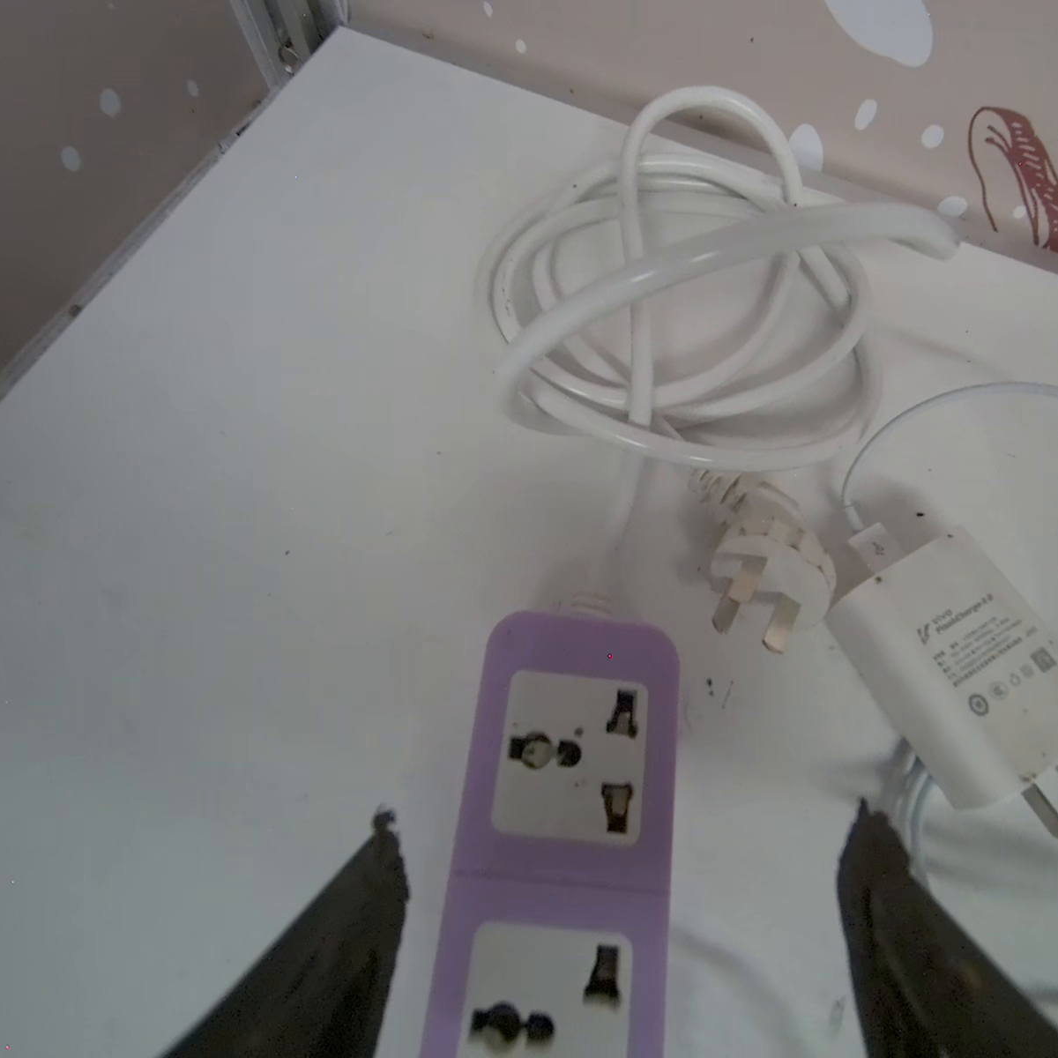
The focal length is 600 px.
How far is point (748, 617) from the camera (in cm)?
18.5
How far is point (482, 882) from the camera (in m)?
0.128
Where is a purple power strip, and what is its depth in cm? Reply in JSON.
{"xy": [577, 641], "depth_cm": 14.9}
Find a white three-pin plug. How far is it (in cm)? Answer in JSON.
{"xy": [767, 578], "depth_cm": 16.9}
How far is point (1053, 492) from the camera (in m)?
0.210
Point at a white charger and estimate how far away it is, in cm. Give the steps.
Position in the image: (963, 678)
Endpoints: (911, 749), (1055, 637)
Apparent size = √((1055 - 911)² + (749 - 637)²) = 182 px
Real size ≈ 4.8 cm
Depth = focal length · real size / apparent size = 600 · 4.8 / 182 = 15.8 cm
